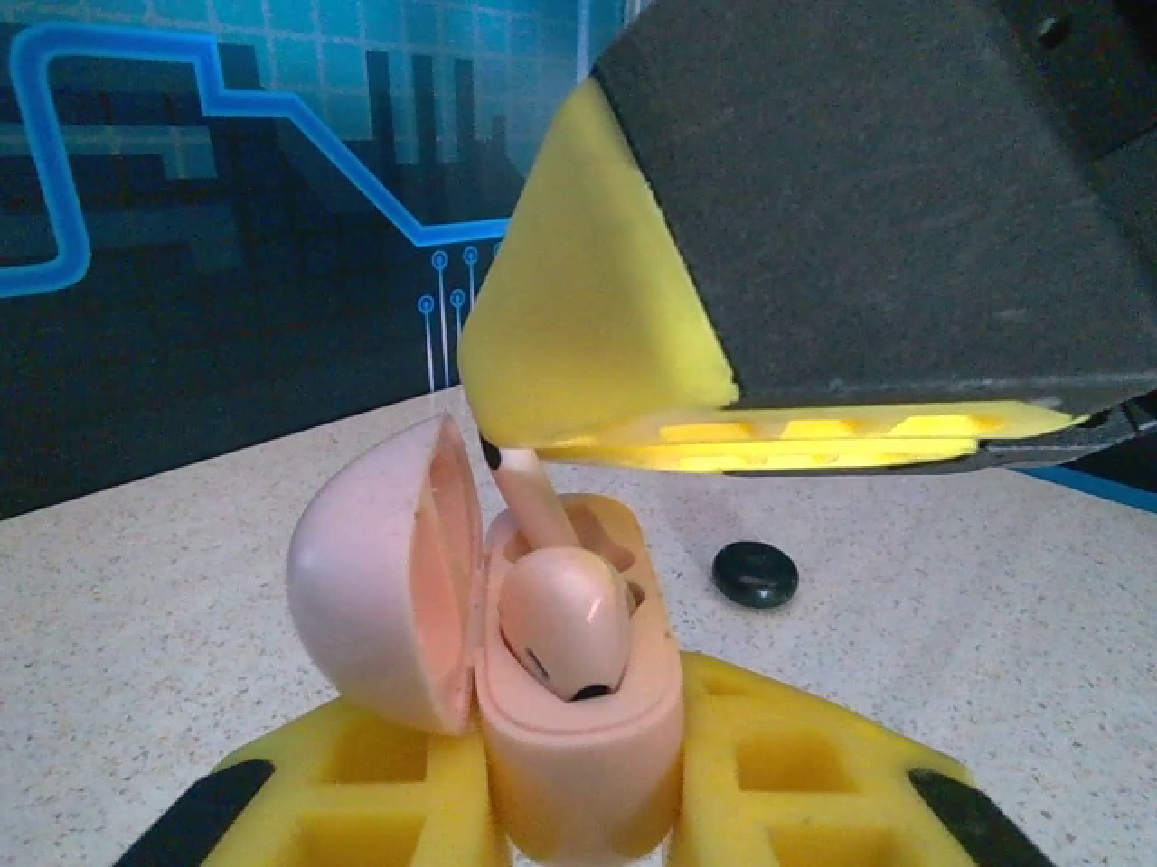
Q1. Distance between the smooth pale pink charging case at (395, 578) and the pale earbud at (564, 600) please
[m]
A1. ~0.016 m

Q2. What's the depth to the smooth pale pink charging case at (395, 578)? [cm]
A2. ~5.8 cm

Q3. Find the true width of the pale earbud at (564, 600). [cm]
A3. ~1.3 cm

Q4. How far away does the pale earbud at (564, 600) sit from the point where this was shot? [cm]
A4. ~6.5 cm

